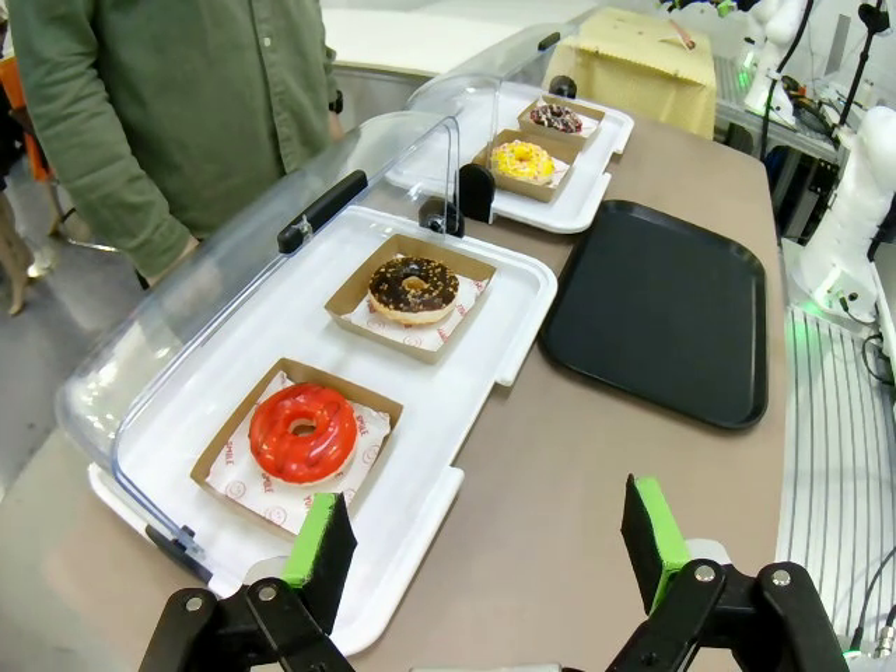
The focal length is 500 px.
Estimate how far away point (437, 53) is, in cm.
114.4
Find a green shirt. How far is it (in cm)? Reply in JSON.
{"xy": [172, 108], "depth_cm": 47.4}
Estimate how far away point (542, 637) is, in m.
0.34
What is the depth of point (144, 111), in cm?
46.0
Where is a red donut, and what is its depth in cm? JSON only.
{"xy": [310, 458], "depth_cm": 38.8}
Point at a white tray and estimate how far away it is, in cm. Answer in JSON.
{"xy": [282, 321], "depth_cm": 52.4}
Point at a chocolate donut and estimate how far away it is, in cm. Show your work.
Pixel: (412, 290)
Edges: (368, 290), (457, 290)
Size in the image = 457 - 368 = 89 px
Physical size ≈ 9.2 cm
Depth = focal length · physical size / size in the image = 500 · 9.2 / 89 = 51.7 cm
